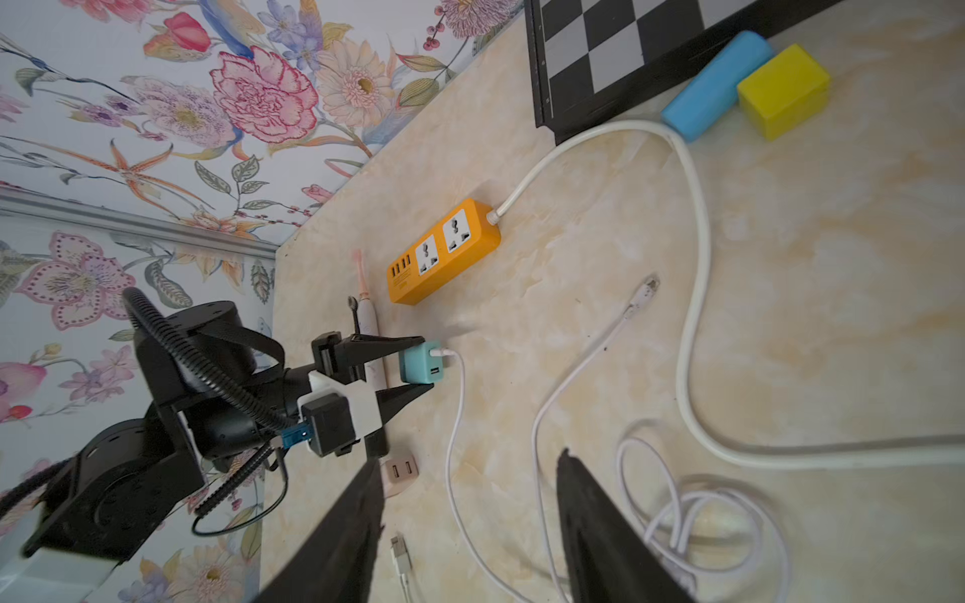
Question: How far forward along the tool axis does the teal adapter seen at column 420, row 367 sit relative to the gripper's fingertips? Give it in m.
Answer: 0.21m

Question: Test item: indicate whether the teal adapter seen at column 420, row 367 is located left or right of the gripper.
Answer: left

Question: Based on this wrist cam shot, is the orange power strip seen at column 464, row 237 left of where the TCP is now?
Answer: yes

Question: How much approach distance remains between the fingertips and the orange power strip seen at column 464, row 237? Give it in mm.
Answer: 269mm

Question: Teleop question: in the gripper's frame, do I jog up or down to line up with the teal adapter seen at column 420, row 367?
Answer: down

